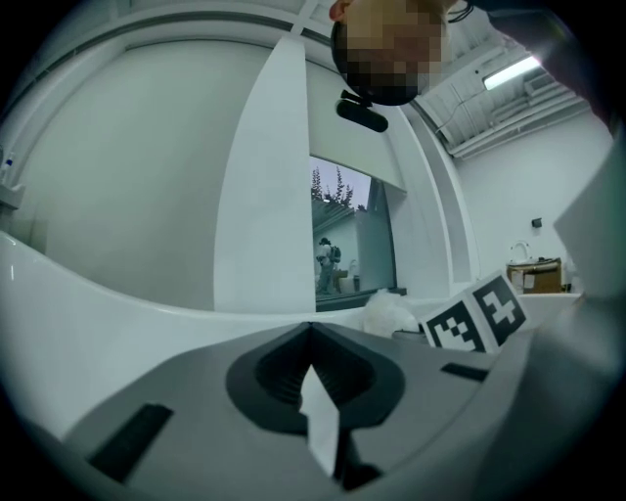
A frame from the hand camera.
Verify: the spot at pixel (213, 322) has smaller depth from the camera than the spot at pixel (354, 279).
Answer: yep
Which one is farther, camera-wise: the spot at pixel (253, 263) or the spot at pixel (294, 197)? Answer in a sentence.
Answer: That would be the spot at pixel (294, 197).
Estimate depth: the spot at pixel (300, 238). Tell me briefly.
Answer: 324mm or so.
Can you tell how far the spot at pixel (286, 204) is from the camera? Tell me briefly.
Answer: About 320mm.
